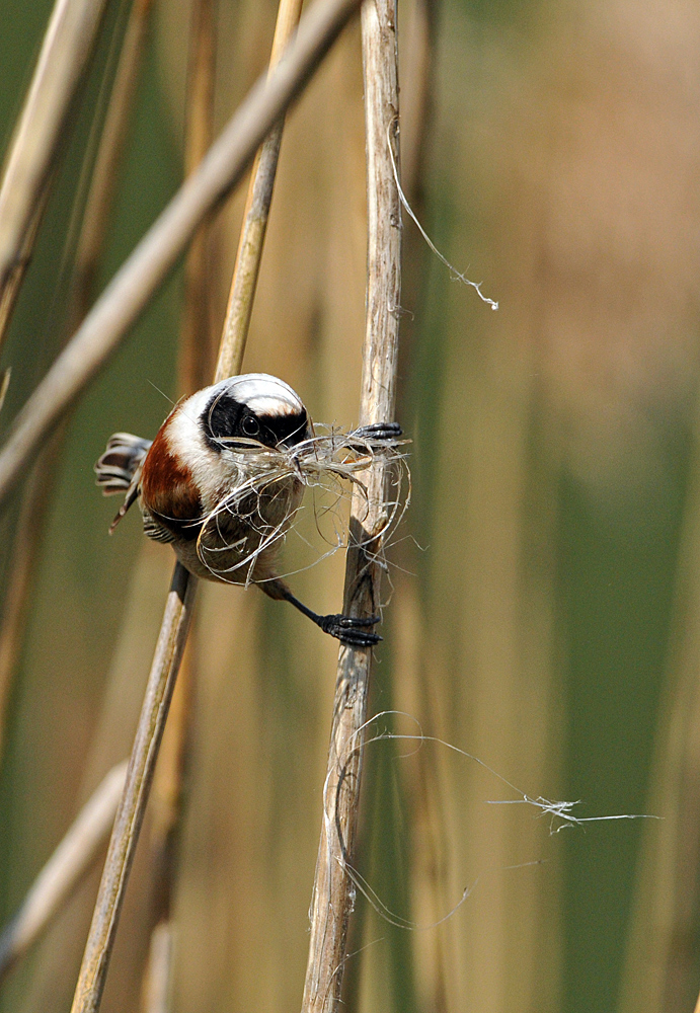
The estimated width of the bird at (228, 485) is 0.03m.
